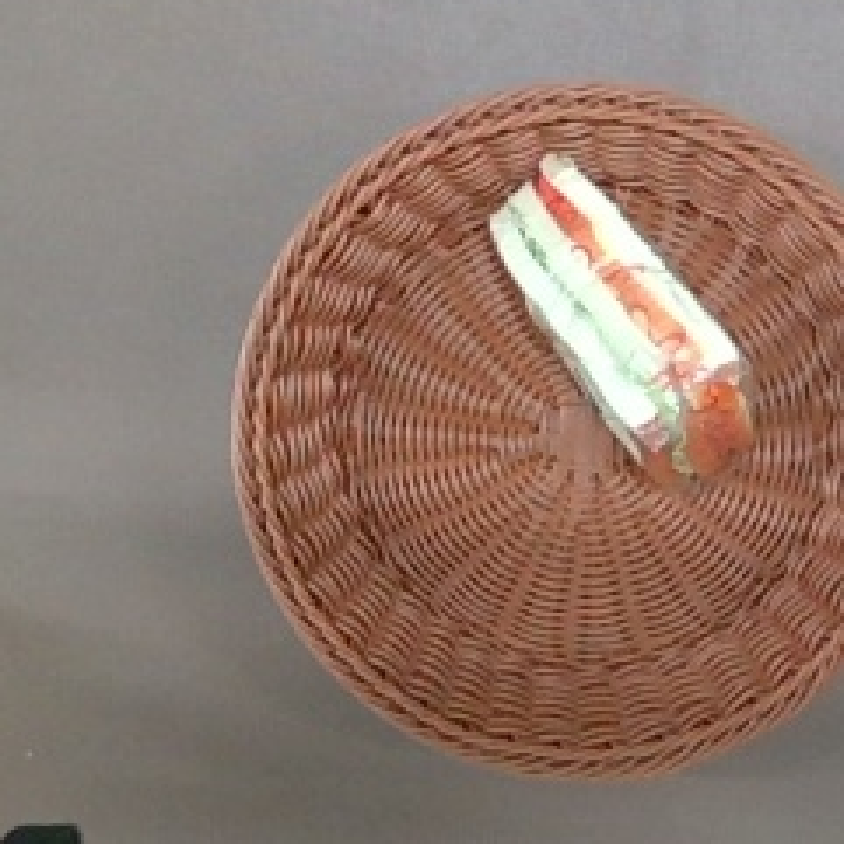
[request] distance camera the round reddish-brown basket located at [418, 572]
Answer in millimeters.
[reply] Approximately 615 millimeters.
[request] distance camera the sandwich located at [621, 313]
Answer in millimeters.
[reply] Approximately 521 millimeters.
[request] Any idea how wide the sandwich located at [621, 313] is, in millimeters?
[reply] Close to 54 millimeters.
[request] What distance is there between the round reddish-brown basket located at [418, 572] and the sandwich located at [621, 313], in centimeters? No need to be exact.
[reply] It's about 17 centimeters.
